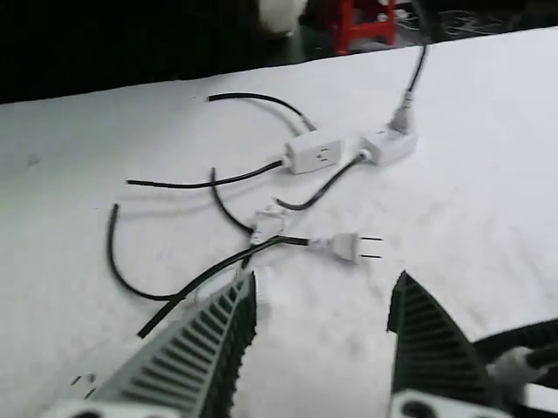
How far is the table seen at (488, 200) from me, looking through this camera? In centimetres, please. From the lens, the table seen at (488, 200) is about 28.4 centimetres away.
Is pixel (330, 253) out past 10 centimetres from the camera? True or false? True
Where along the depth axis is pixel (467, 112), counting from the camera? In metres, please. In camera coordinates, pixel (467, 112) has a depth of 0.343 metres.
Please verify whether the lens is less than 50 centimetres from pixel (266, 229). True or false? True
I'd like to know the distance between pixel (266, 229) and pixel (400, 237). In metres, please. Going straight from pixel (266, 229) to pixel (400, 237) covers 0.089 metres.
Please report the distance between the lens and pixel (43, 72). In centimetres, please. The distance from the camera to pixel (43, 72) is 39.2 centimetres.
